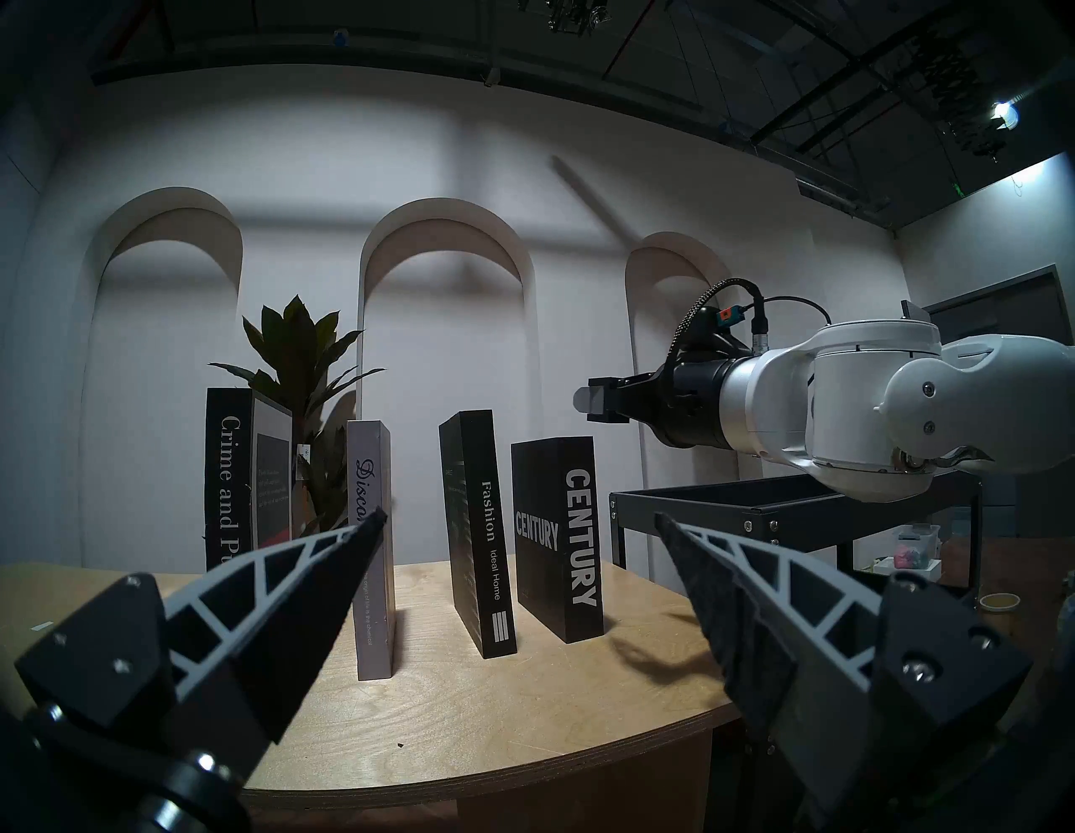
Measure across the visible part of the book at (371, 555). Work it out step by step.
True size ~ 23.9 cm
Opposite edges: (367, 420), (375, 678)
Size in the image = sqrt((375 - 367)**2 + (678 - 420)**2) = 258 px
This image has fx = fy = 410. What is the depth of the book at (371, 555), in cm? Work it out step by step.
Distance = focal length * true size / size in the image = 410 * 23.9 / 258 = 38.0 cm
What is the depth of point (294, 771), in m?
0.21
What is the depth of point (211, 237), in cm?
167.5
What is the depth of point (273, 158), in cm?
163.2
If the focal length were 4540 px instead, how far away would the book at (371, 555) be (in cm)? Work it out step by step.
Distance = focal length * true size / size in the image = 4540 * 23.9 / 258 = 420.6 cm
